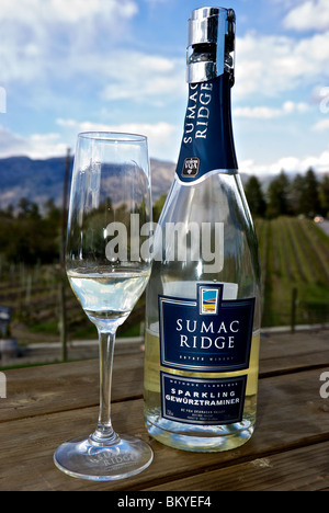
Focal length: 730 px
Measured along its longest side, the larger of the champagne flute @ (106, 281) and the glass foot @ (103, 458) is the champagne flute.
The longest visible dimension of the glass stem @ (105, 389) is 8 cm.
